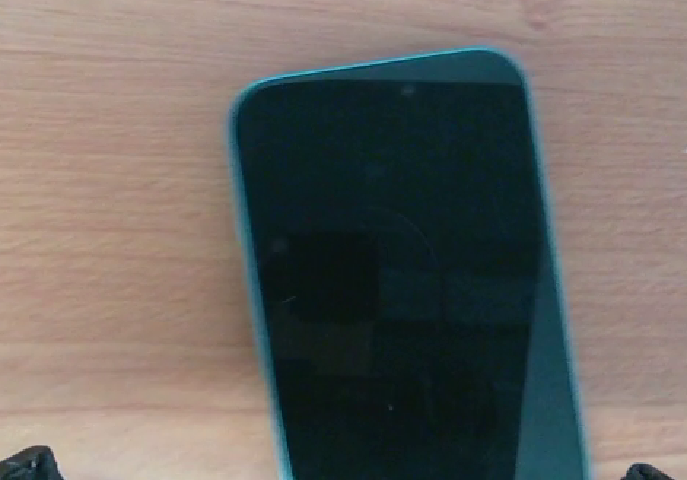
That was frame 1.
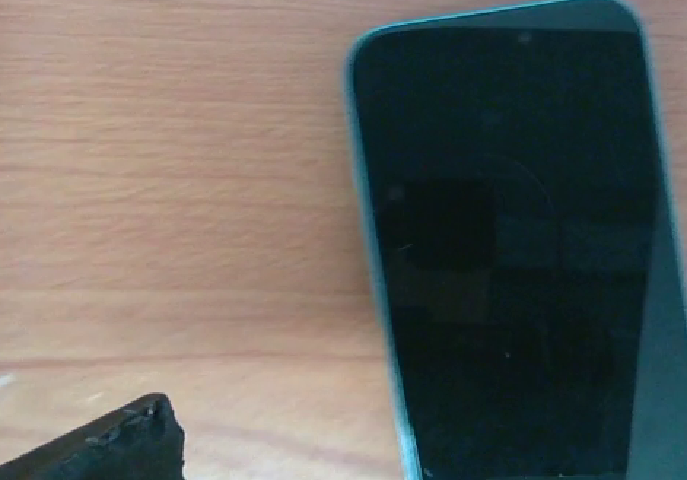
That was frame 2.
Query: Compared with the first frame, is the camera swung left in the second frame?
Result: Yes.
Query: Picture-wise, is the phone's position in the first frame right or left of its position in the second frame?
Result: Left.
